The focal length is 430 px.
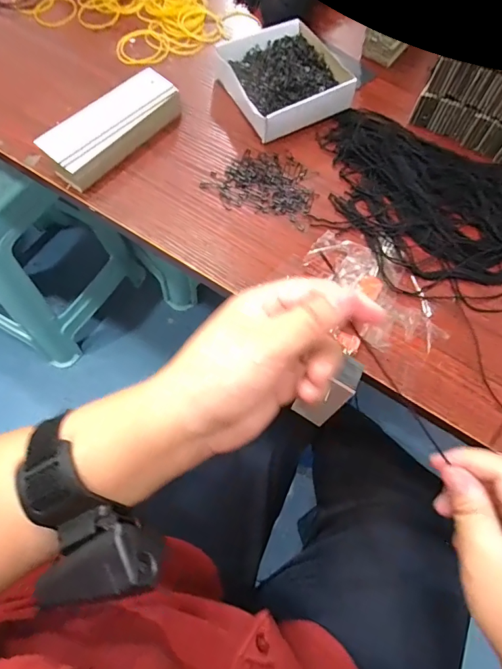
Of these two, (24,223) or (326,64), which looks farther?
(24,223)

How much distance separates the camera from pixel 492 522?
225mm

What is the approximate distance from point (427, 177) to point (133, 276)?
0.828 m

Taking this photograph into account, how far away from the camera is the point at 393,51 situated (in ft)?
1.426

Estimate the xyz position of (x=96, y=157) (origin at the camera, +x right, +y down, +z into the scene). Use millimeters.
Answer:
(-128, -147, 358)

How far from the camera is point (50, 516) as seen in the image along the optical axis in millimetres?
225

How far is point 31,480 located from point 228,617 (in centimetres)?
20.6

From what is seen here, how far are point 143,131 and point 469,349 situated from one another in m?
0.325

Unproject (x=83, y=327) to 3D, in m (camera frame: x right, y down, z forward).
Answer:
(-0.392, -0.016, 1.013)

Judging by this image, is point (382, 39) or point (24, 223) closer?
point (382, 39)

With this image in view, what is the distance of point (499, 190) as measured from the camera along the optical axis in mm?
361

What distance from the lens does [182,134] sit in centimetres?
39.9

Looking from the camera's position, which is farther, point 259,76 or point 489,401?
point 259,76

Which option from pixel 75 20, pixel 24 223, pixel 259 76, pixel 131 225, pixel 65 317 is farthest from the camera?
pixel 65 317

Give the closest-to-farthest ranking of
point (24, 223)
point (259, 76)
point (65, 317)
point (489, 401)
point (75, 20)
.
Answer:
point (489, 401) → point (259, 76) → point (75, 20) → point (24, 223) → point (65, 317)

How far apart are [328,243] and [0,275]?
65.3 cm

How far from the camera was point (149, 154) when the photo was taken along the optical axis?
38.7 centimetres

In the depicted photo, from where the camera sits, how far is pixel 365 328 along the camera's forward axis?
12.52 inches

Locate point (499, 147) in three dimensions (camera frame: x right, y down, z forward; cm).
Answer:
(22.3, -16.8, 38.8)

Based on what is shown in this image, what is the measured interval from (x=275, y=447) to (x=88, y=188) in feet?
1.123

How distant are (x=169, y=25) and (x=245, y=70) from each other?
0.397 feet

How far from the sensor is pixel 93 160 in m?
0.358

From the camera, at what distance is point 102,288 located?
101.4 centimetres
